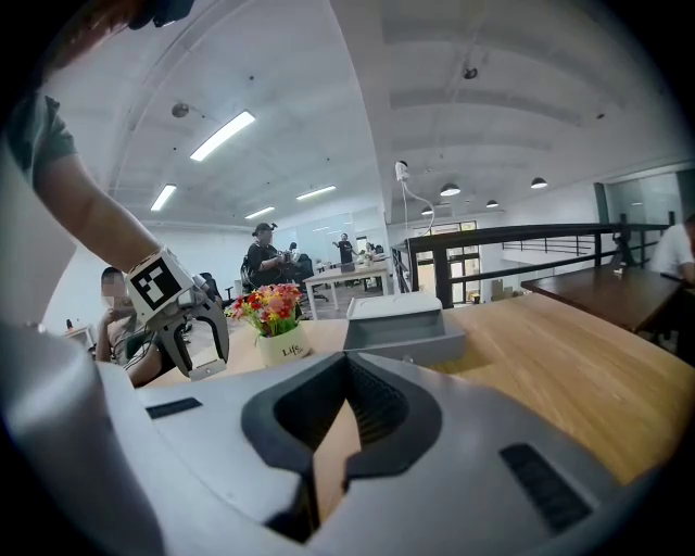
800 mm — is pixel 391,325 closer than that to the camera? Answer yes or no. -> yes
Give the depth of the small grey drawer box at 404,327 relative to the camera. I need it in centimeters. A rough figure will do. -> Close to 41 cm.
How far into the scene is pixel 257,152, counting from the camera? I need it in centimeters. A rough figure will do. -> I'd say 303 cm.
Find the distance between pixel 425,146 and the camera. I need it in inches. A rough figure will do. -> Somewhere near 132 in.
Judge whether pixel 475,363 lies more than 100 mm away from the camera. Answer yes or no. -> yes
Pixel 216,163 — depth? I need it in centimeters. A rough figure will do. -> 285 cm or so.
